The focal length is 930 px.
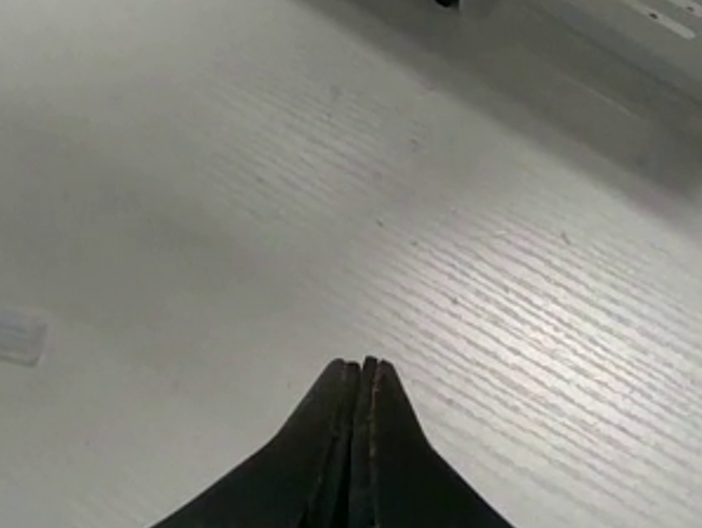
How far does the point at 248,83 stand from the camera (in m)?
0.33

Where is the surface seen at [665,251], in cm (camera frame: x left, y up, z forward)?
(-10.4, 0.4, 29.8)

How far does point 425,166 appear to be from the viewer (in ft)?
1.04

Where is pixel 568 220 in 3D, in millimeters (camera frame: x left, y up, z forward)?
(-73, 15, 305)

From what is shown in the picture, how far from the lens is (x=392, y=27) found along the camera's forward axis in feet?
1.09

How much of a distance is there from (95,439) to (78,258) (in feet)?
0.20

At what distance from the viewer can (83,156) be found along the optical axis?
0.33 meters

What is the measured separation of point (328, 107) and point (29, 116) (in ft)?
0.35

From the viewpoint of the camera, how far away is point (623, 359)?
0.29 meters

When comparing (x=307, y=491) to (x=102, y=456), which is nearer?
(x=307, y=491)

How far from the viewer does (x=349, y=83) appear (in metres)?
0.33

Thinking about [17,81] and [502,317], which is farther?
[17,81]

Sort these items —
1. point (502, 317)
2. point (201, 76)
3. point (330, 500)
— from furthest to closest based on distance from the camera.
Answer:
1. point (201, 76)
2. point (502, 317)
3. point (330, 500)

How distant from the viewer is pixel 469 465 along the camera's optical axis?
0.29 metres

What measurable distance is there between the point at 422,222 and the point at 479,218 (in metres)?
0.02

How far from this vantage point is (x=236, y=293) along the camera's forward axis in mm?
311
